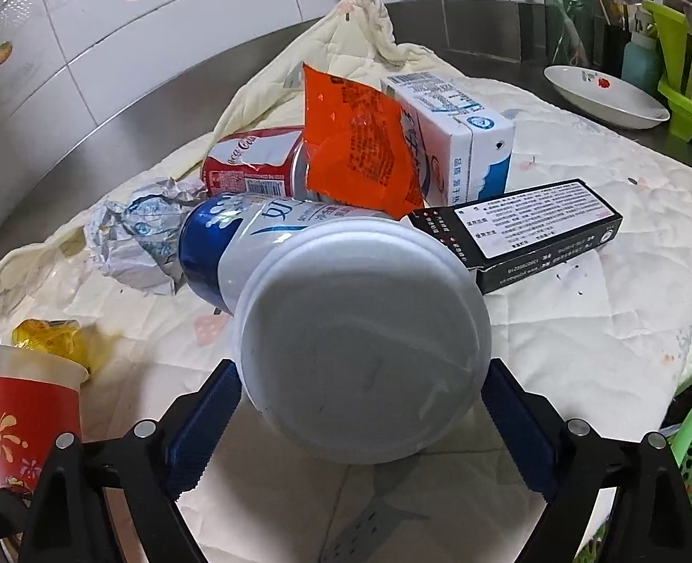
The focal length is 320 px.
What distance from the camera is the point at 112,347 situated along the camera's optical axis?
189 millimetres

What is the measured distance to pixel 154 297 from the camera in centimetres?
21.0

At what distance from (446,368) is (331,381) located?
0.036 meters

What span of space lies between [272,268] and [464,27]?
0.644m

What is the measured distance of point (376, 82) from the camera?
38.4 cm

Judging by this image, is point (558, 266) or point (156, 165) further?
point (156, 165)

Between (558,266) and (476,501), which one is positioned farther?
(558,266)

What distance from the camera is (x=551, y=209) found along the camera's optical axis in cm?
14.6

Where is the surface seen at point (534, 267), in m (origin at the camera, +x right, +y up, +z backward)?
(0.095, 0.007, -0.142)

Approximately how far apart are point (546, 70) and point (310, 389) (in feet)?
1.496

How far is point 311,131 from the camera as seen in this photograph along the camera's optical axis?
0.500 ft

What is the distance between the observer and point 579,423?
0.208ft

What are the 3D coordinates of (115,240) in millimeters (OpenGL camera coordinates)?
(-129, 22, -143)

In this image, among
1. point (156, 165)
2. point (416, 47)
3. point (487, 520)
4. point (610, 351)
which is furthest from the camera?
point (416, 47)

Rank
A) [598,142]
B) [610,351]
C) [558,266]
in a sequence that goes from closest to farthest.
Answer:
[610,351] → [558,266] → [598,142]

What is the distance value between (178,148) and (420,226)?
364 mm

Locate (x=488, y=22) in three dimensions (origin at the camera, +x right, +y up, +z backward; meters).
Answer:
(0.253, 0.471, -0.394)

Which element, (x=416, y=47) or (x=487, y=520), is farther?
(x=416, y=47)

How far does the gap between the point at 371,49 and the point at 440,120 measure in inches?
14.00

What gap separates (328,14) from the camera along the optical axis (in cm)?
33.5

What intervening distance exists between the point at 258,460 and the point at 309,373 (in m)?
0.066

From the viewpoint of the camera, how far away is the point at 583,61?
354 mm

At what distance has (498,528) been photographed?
85 mm
